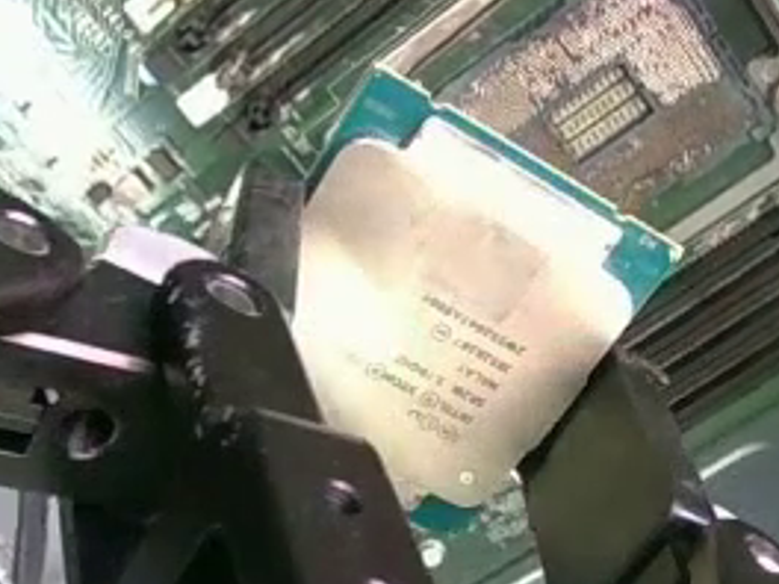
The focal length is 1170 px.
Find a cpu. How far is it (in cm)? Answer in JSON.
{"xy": [485, 334], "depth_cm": 14.7}
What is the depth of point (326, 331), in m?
0.146
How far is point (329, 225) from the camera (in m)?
0.140
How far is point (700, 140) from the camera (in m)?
0.259
